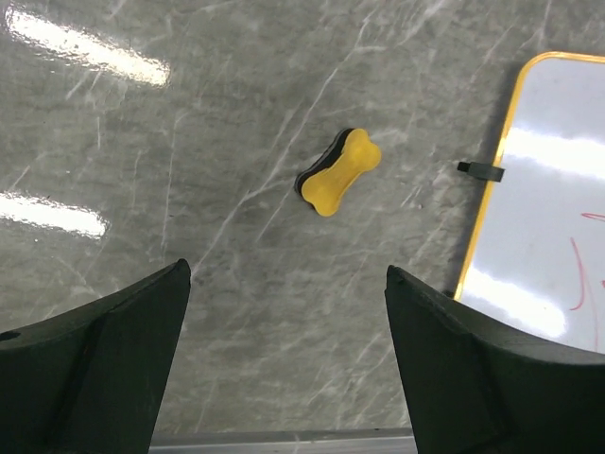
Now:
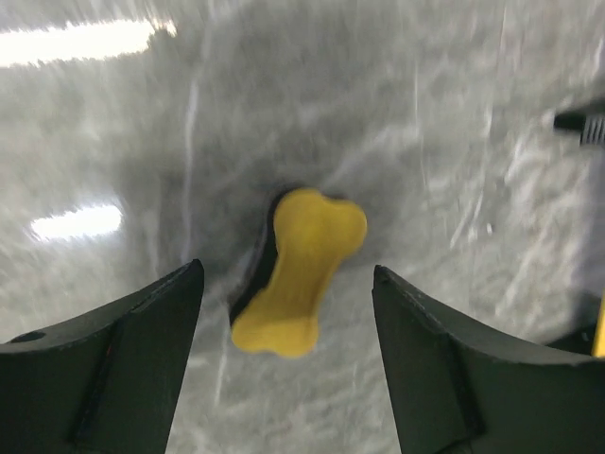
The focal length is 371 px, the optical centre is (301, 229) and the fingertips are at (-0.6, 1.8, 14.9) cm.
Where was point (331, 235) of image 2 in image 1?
[365, 157]
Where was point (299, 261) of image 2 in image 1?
[348, 162]
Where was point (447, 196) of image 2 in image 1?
[408, 177]
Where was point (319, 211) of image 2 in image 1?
[365, 142]
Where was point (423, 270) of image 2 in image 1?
[385, 212]
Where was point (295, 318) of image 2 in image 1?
[333, 191]
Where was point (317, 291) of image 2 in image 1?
[348, 182]
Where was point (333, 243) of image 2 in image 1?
[364, 161]
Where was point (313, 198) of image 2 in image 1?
[365, 135]
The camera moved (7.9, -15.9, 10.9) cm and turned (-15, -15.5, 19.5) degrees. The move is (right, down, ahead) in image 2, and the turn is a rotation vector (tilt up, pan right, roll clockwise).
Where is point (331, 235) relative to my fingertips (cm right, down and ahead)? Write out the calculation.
Match in image 1: (365, 157)
Lens distortion: small
With the camera's turn undone = (365, 157) rotated by (15, 15.5, -19.5) degrees = (435, -2)
Shift in y = -2 − 235 = -237 px
Pixels from centre = -2 − 229 = -231 px
Depth = (focal length × move down − pixels from centre × move ahead) ÷ shift = (371 × (-15.9) − (-231) × 10.9) ÷ (-237) = (-5898.9 − (-2517.9)) ÷ (-237) = -3381 ÷ (-237) = 14.3 cm
Right of the camera = (x − centre x) × depth ÷ focal length = (331 − 301) × 14.3 ÷ 371 = 1.2 cm
Down from the camera = (y − centre y) × depth ÷ focal length = (235 − 229) × 14.3 ÷ 371 = 0.2 cm
From the fingertips = (right, down, depth) − fingertips = (1.2, 0.2, 14.3) − (-0.6, 1.8, 14.9) = (1.8, -1.6, -0.6) cm
Would closing now pinch that exact spot? maybe
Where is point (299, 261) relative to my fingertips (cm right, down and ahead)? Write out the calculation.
Match in image 1: (348, 162)
Lens distortion: small
With the camera's turn undone = (348, 162) rotated by (15, 15.5, -19.5) degrees = (416, 13)
Shift in y = 13 − 261 = -248 px
Pixels from centre = 13 − 229 = -216 px
Depth = (focal length × move down − pixels from centre × move ahead) ÷ shift = (371 × (-15.9) − (-216) × 10.9) ÷ (-248) = (-5898.9 − (-2354.4)) ÷ (-248) = -3544.5 ÷ (-248) = 14.3 cm
Right of the camera = (x − centre x) × depth ÷ focal length = (299 − 301) × 14.3 ÷ 371 = -0.1 cm
Down from the camera = (y − centre y) × depth ÷ focal length = (261 − 229) × 14.3 ÷ 371 = 1.2 cm
From the fingertips = (right, down, depth) − fingertips = (-0.1, 1.2, 14.3) − (-0.6, 1.8, 14.9) = (0.5, -0.6, -0.6) cm
Would closing now pinch that exact spot? yes
